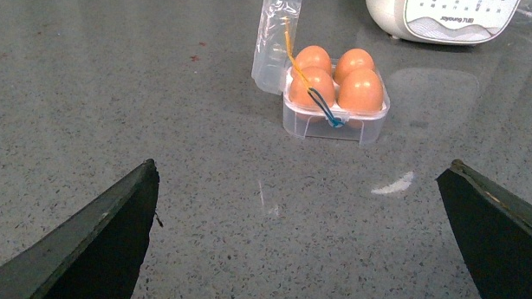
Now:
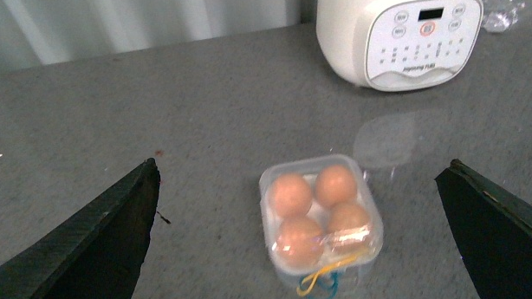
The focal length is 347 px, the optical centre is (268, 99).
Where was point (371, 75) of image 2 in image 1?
[409, 18]
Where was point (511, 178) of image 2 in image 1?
[531, 117]
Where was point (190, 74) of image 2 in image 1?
[243, 8]
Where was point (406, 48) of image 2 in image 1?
out of view
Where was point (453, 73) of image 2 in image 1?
[491, 35]
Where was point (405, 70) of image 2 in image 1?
[442, 19]
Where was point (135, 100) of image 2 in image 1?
[191, 14]
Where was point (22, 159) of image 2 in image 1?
[87, 29]
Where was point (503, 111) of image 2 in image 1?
out of view
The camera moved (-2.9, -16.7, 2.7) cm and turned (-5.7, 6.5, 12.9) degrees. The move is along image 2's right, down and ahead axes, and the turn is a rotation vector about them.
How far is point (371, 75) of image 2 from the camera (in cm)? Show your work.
Match in image 1: (409, 18)
Lens distortion: small
Without the rotation = (409, 18) rotated by (5.7, -6.5, -12.9) degrees = (344, -41)
Parallax in y = -41 − 75 = -116 px
Pixels from centre = -41 − 99 = -140 px
Depth = (focal length × move down − pixels from centre × move ahead) ÷ parallax = (347 × (-16.7) − (-140) × 2.7) ÷ (-116) = (-5794.9 − (-378)) ÷ (-116) = -5416.9 ÷ (-116) = 46.7 cm
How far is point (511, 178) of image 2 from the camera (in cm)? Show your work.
Match in image 1: (531, 117)
Lens distortion: small
Without the rotation = (531, 117) rotated by (5.7, -6.5, -12.9) degrees = (470, 32)
Parallax in y = 32 − 178 = -146 px
Pixels from centre = 32 − 99 = -67 px
Depth = (focal length × move down − pixels from centre × move ahead) ÷ parallax = (347 × (-16.7) − (-67) × 2.7) ÷ (-146) = (-5794.9 − (-180.9)) ÷ (-146) = -5614 ÷ (-146) = 38.5 cm
